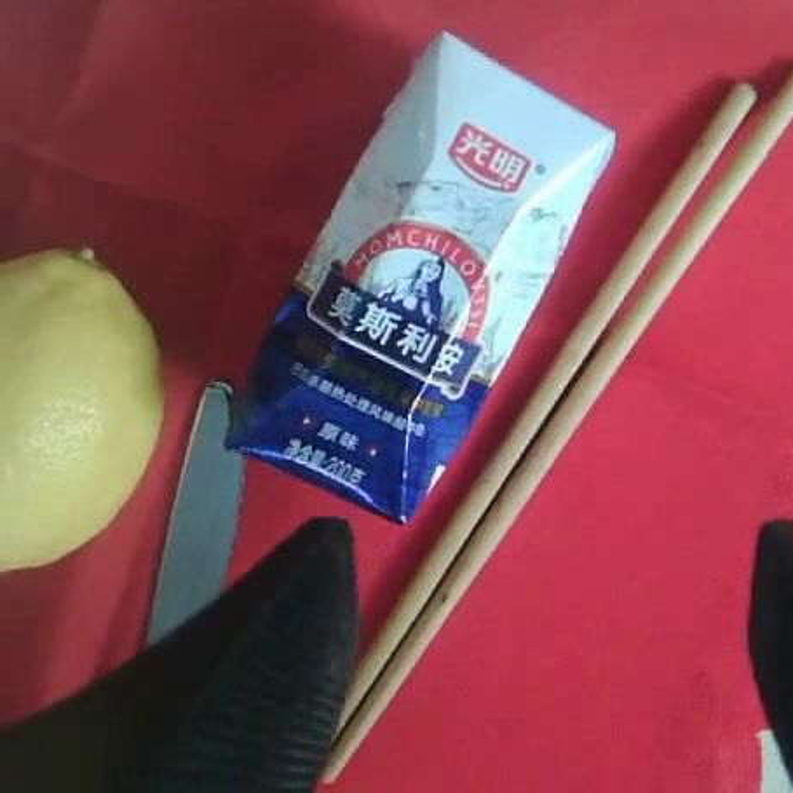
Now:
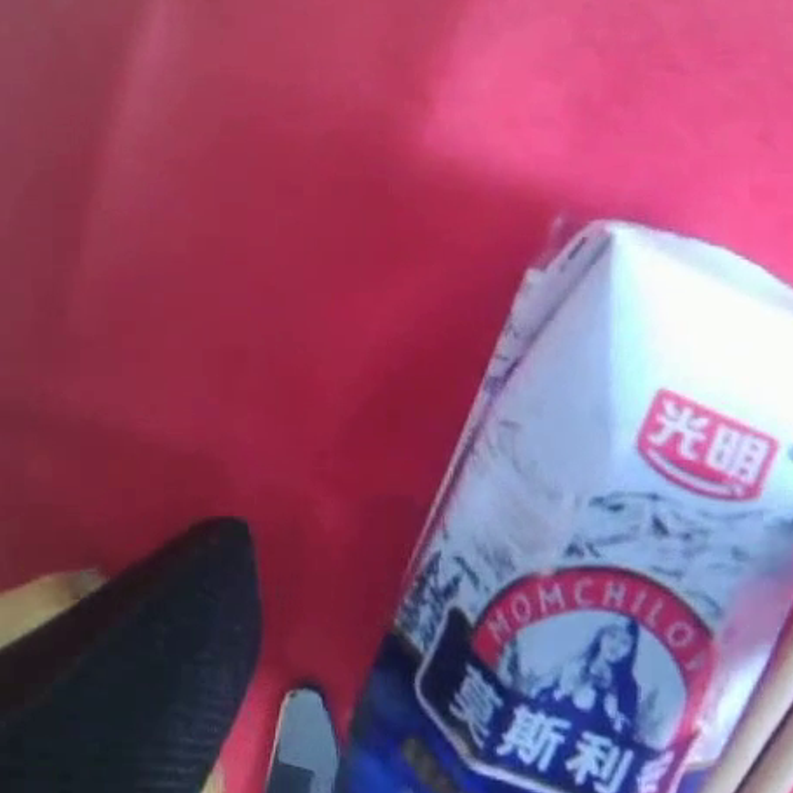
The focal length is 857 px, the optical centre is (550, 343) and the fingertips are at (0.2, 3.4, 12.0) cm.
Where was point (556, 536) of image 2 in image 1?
[399, 206]
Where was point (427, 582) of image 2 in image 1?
[318, 251]
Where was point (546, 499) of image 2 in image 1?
[395, 187]
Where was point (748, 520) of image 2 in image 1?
[510, 203]
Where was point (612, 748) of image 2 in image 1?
[425, 334]
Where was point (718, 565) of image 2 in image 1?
[493, 229]
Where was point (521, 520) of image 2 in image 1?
[379, 202]
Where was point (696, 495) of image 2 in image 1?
[482, 186]
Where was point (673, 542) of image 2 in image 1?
[467, 213]
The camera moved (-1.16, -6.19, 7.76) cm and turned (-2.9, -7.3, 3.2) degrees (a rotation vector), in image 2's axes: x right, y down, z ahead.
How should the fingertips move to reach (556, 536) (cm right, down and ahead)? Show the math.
In image 1: (399, 206)
Lens distortion: small
Corrected for the turn = (399, 206) rotated by (2.9, 7.3, -3.2) degrees = (500, 169)
Disparity in y = 169 - 536 = -367 px
Pixels from centre = 169 - 343 = -174 px
Depth = (focal length * move down - pixels from centre * move ahead) / disparity = (857 * (-6.19) - (-174) * 7.76) / (-367) = (-5304.83 - (-1350.24)) / (-367) = -3954.59 / (-367) = 10.8 cm
Right of the camera = (x - centre x) * depth / focal length = (556 - 550) * 10.8 / 857 = 0.1 cm
Down from the camera = (y - centre y) * depth / focal length = (536 - 343) * 10.8 / 857 = 2.4 cm
From the fingertips = (right, down, depth) - fingertips = (0.1, 2.4, 10.8) - (0.2, 3.4, 12.0) = (-0.1, -1.0, -1.2) cm
If I closed now, would that point be between the fingertips? maybe
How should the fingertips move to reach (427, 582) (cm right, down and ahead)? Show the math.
In image 1: (318, 251)
Lens distortion: small
Corrected for the turn = (318, 251) rotated by (2.9, 7.3, -3.2) degrees = (425, 220)
Disparity in y = 220 - 582 = -362 px
Pixels from centre = 220 - 343 = -123 px
Depth = (focal length * move down - pixels from centre * move ahead) / disparity = (857 * (-6.19) - (-123) * 7.76) / (-362) = (-5304.83 - (-954.48)) / (-362) = -4350.35 / (-362) = 12.0 cm
Right of the camera = (x - centre x) * depth / focal length = (427 - 550) * 12.0 / 857 = -1.7 cm
Down from the camera = (y - centre y) * depth / focal length = (582 - 343) * 12.0 / 857 = 3.3 cm
From the fingertips = (right, down, depth) - fingertips = (-1.7, 3.3, 12.0) - (0.2, 3.4, 12.0) = (-1.9, -0.1, 0.0) cm
If I closed now, would that point be between the fingertips? yes
